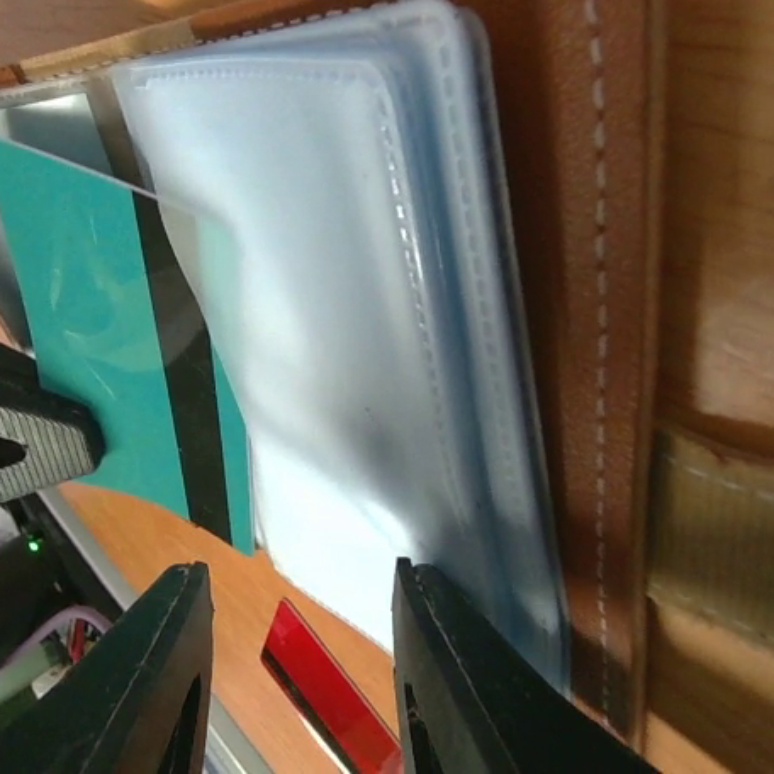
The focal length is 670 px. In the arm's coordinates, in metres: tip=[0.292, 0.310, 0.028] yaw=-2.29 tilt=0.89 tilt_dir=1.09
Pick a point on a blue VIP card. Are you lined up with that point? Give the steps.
Blue VIP card: at (121, 340)
Where the gripper would land if it went straight down: (372, 549)
Gap right in the picture ≈ -0.056 m
Gap up in the picture ≈ 0.014 m
Picture right, in the arm's axes = (cos(yaw), sin(yaw)) = (cos(-2.29), sin(-2.29)) = (-0.659, -0.752)
Picture up, in the arm's axes = (-sin(yaw), cos(yaw)) = (0.752, -0.659)
Move = gap right × picture right + gap up × picture up = -0.056 × (-0.659, -0.752) + 0.014 × (0.752, -0.659) = (0.047, 0.033) m
New position = tip + move = (0.292, 0.310) + (0.047, 0.033) = (0.339, 0.343) m
Length of the move = √(0.047² + 0.033²) = 0.057 m
Lined up (within 0.02 m)? 0.057 ≥ 0.02, so no
